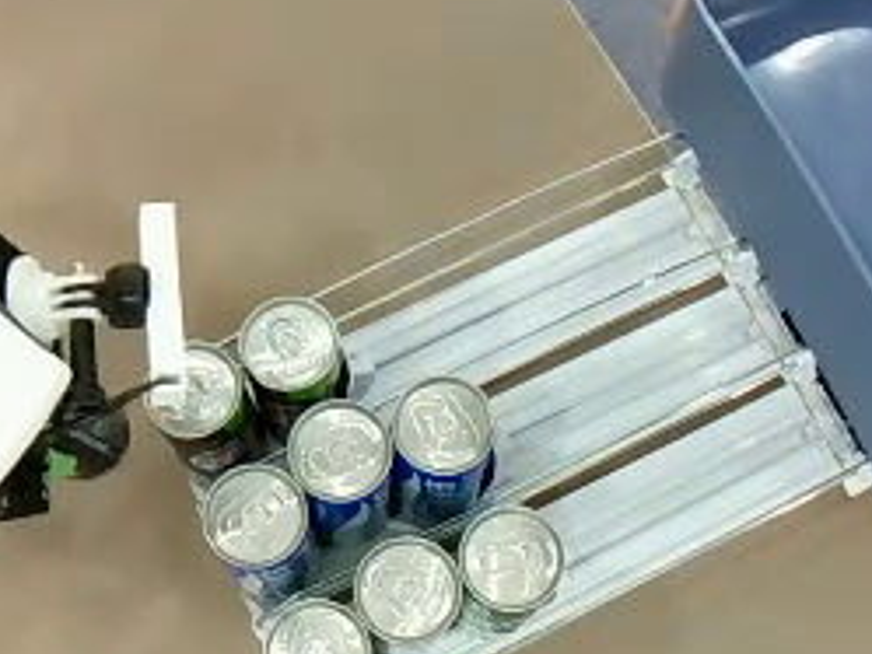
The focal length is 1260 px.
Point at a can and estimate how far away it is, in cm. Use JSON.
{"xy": [257, 512], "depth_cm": 60.3}
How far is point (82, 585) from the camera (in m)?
0.736
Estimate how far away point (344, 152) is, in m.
0.815
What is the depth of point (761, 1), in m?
0.633
